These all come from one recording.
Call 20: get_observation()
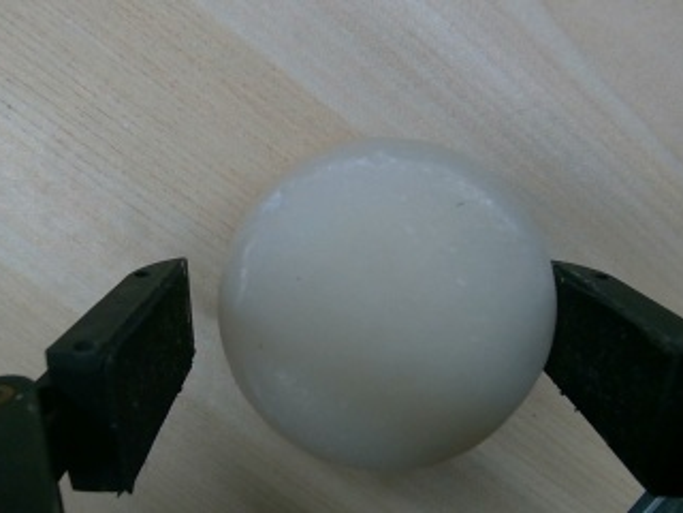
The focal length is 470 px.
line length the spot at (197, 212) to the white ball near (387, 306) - 65 millimetres
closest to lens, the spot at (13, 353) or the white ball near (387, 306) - the white ball near (387, 306)
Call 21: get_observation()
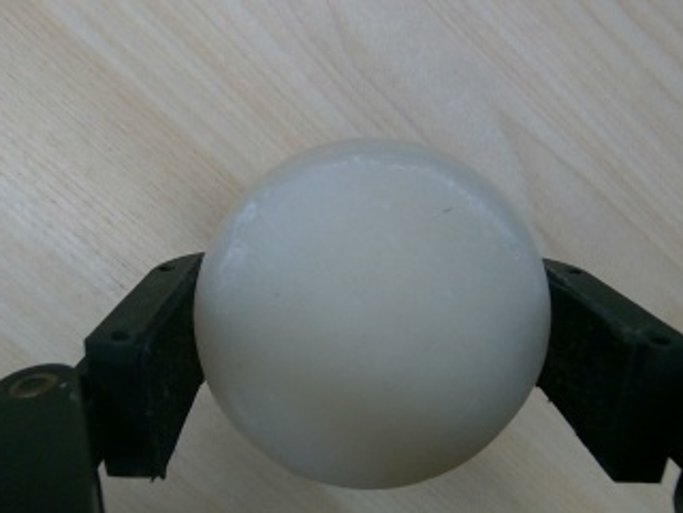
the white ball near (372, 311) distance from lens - 76 millimetres
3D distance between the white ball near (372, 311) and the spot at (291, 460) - 32 millimetres
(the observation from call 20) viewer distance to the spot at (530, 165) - 121 millimetres
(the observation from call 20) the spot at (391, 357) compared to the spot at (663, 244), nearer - the spot at (391, 357)
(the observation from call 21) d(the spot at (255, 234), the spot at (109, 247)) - 82 millimetres
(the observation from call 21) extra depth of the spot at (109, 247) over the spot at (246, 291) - 60 millimetres
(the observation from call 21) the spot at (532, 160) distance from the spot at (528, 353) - 85 millimetres
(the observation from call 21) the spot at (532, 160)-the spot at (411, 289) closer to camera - the spot at (411, 289)
